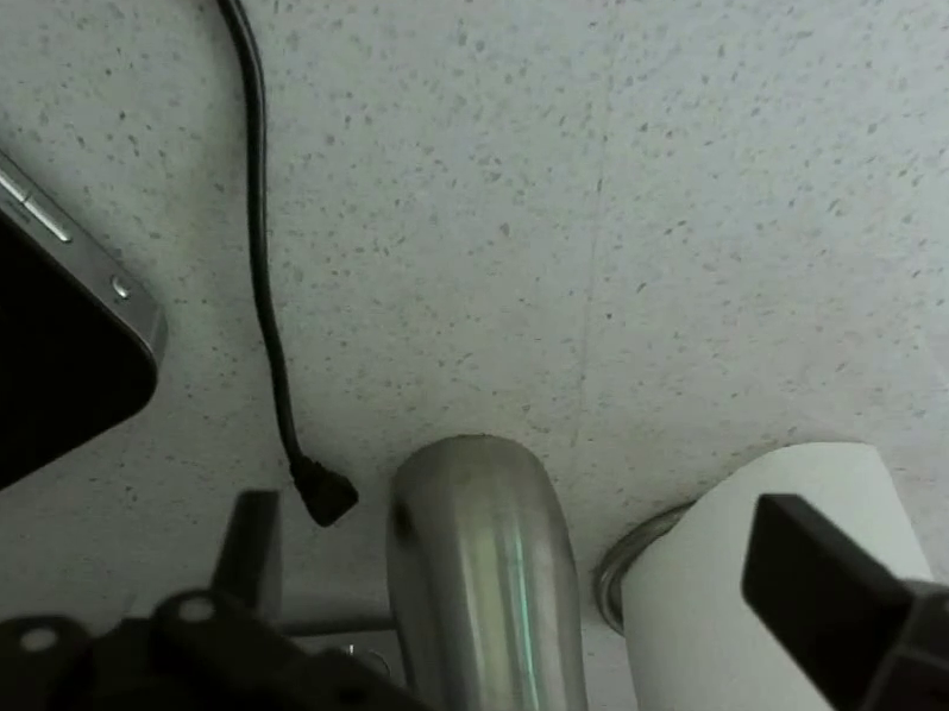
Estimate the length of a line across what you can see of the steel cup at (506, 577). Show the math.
Actual span: about 8.3 cm
Opposite edges: (388, 587), (577, 572)
Apparent span = sqrt((577 - 388)^2 + (587 - 572)^2) = 190 px
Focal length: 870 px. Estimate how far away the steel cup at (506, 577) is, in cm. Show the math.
Depth = focal length * actual span / apparent span = 870 * 8.3 / 190 = 38.0 cm
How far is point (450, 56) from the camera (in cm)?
28.4
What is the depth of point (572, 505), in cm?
44.5
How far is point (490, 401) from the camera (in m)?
0.393
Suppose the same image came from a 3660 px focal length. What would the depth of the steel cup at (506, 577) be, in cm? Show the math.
Depth = focal length * actual span / apparent span = 3660 * 8.3 / 190 = 159.9 cm
